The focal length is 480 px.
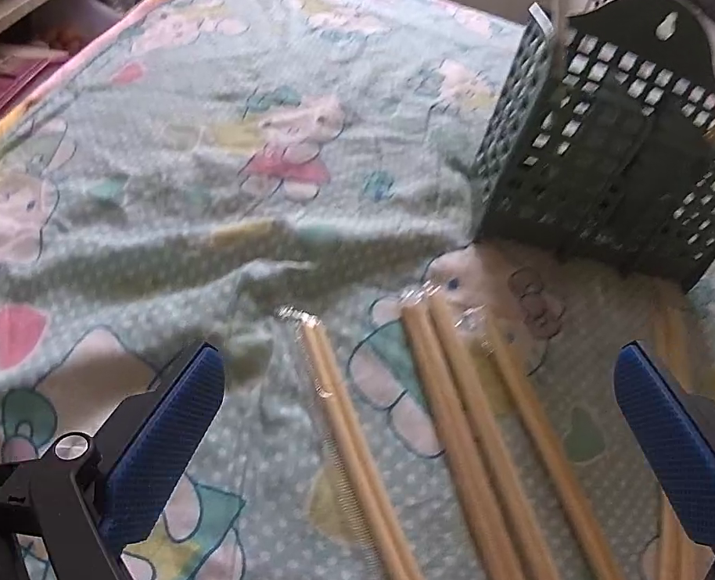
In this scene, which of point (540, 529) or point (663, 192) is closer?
point (540, 529)

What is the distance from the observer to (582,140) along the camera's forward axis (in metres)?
0.212

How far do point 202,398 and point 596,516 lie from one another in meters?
0.168

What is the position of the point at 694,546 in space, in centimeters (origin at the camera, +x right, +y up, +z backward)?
(15.1, -13.1, -16.4)

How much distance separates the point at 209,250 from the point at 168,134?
100mm

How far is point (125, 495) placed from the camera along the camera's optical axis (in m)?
0.071

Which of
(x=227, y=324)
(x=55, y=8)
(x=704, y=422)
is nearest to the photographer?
(x=704, y=422)

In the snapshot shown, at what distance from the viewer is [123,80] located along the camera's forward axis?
287mm

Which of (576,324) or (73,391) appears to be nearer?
(73,391)

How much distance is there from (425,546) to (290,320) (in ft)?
0.351

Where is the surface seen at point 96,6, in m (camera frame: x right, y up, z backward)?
(-0.671, 0.653, -0.909)

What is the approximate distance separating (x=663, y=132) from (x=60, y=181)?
0.319 metres

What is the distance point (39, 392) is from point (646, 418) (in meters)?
0.195

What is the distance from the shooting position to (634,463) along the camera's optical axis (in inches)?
7.54

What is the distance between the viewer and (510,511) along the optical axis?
170mm

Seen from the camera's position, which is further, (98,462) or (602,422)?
(602,422)

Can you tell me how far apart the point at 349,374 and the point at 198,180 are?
0.132 meters

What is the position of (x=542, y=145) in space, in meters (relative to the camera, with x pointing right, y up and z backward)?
(0.092, 0.071, -0.221)

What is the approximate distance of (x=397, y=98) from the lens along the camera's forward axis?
1.126 ft

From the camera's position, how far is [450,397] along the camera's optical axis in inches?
7.72

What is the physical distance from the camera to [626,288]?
10.46 inches

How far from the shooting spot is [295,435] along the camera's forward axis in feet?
0.577

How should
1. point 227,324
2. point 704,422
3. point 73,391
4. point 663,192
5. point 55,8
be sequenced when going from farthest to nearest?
1. point 55,8
2. point 663,192
3. point 227,324
4. point 73,391
5. point 704,422
